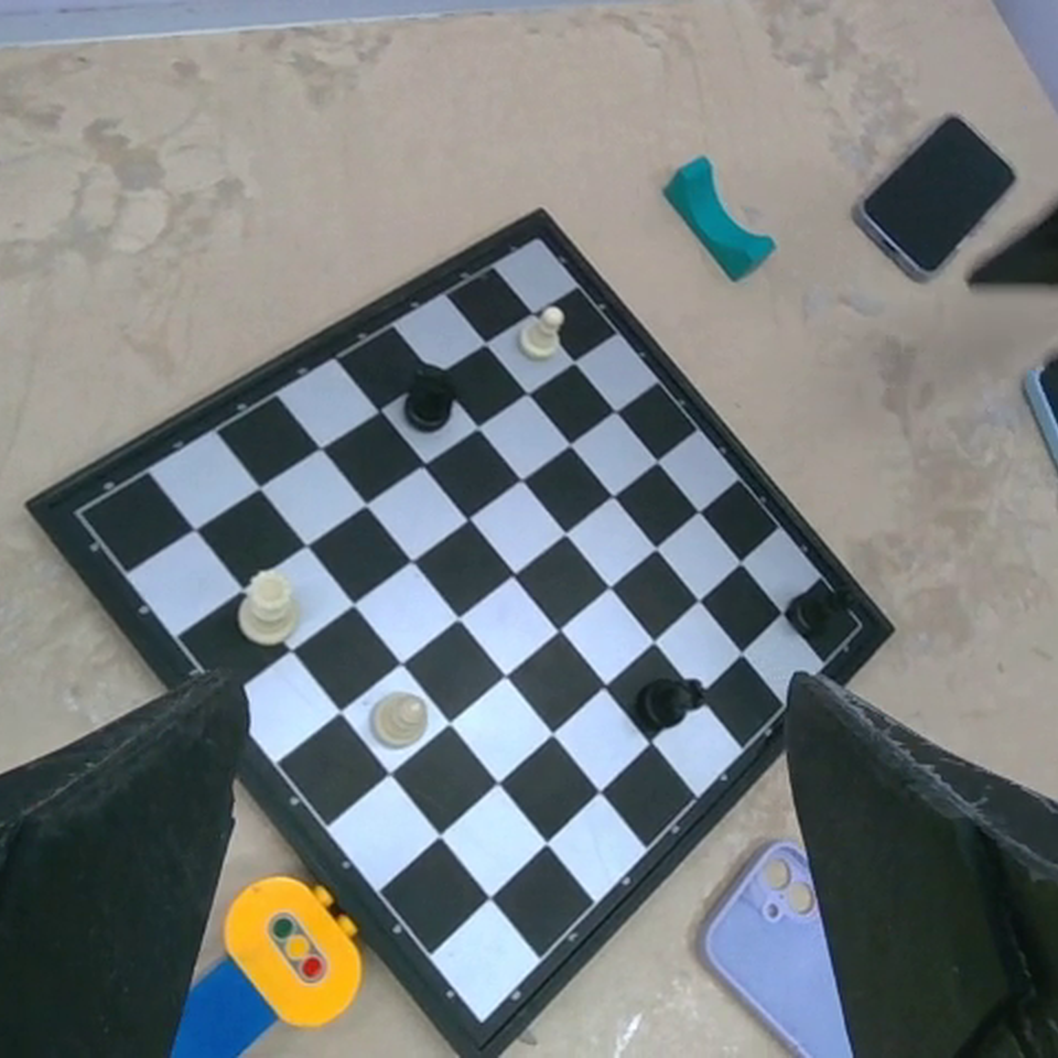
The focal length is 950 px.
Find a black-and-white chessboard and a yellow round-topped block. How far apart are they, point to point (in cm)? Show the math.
Black-and-white chessboard: pixel (554, 552), depth ≈ 48.1 cm
Yellow round-topped block: pixel (294, 953), depth ≈ 38.0 cm
Offset in the image plane ≈ 19.1 cm
Depth offset = 48.1 - 38.0 = 10.1 cm
Total distance = sqrt(offset in the image plane^2 + depth offset^2) = sqrt(19.1^2 + 10.1^2) = 21.6 cm
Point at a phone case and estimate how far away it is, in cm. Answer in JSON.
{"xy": [761, 937], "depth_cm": 47.4}
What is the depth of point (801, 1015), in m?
0.469
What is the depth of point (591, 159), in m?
0.597
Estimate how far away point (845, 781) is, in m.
0.118
